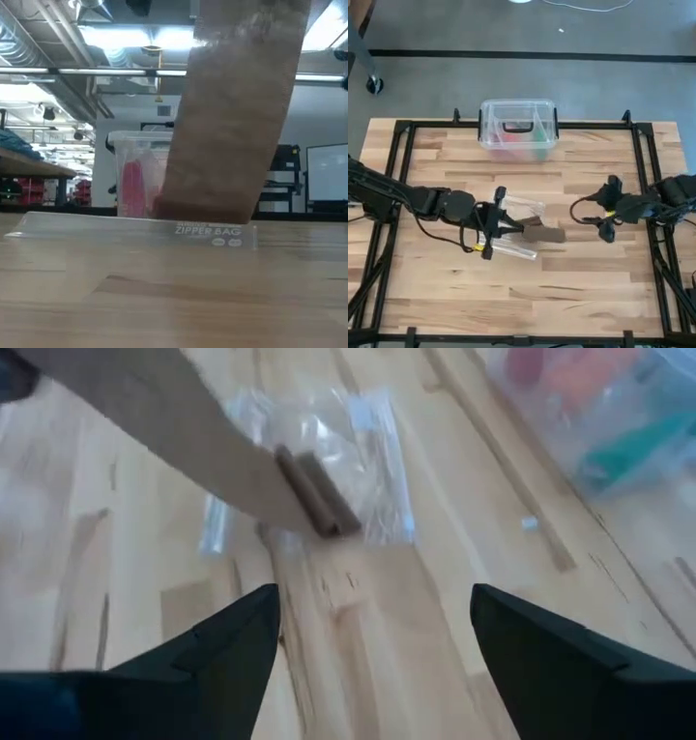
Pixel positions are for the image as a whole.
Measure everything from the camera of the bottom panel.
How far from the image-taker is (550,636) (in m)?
0.072

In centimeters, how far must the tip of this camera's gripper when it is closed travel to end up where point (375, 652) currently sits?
17.7

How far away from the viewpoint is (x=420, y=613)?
28.6cm

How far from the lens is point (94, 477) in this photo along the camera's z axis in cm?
36.9

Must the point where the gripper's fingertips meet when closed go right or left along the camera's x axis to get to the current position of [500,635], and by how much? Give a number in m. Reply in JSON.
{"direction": "right", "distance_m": 0.029}

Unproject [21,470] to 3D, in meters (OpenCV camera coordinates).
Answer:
(-0.350, -0.077, 0.377)

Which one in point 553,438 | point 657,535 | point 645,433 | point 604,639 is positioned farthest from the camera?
point 553,438

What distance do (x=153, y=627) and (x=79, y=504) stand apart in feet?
0.547

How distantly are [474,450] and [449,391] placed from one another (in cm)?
9.0

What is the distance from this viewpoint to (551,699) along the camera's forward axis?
73 mm

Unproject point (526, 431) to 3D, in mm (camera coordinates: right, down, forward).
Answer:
(192, -117, 374)

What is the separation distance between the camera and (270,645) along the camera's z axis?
9.2 centimetres

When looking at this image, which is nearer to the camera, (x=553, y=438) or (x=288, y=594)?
(x=288, y=594)

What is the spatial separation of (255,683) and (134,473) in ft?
1.198

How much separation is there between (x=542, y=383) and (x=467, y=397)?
0.252 feet

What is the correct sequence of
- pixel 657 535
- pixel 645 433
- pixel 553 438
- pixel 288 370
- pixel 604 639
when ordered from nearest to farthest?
pixel 604 639 → pixel 645 433 → pixel 657 535 → pixel 553 438 → pixel 288 370

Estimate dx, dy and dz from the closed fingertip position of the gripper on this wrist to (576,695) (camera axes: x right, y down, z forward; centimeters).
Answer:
(3.3, 1.0, -4.3)

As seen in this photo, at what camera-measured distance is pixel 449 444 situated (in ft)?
1.211

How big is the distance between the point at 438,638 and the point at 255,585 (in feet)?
0.515

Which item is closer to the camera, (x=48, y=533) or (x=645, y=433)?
(x=645, y=433)

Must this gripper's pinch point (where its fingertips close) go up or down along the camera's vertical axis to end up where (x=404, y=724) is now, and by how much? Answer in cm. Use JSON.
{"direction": "down", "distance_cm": 11.0}

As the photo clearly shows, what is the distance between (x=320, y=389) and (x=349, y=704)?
340 mm

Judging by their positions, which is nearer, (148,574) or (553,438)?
(148,574)

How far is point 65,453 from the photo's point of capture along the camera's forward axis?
38.6cm

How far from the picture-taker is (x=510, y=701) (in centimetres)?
8.8

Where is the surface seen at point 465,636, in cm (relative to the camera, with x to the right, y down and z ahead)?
(9.4, 7.4, 27.6)

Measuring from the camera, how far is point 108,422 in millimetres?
407
